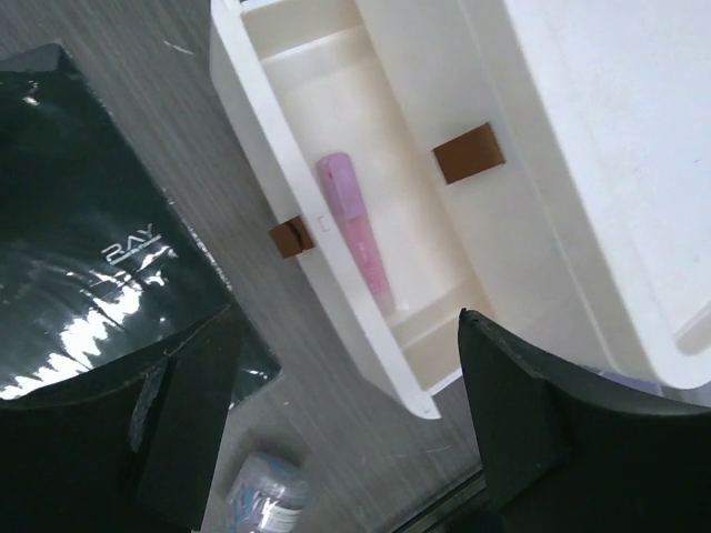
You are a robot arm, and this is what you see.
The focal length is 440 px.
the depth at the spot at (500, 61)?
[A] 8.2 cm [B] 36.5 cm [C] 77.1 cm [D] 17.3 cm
[D]
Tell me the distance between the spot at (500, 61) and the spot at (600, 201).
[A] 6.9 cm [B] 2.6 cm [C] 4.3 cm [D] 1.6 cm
[A]
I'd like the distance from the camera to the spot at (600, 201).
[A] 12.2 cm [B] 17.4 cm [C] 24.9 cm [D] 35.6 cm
[B]
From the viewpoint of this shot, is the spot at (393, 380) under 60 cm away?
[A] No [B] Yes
[B]
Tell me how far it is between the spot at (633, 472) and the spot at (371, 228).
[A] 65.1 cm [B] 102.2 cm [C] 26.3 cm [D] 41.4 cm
[C]
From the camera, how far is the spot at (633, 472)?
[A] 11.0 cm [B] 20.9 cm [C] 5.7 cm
[C]
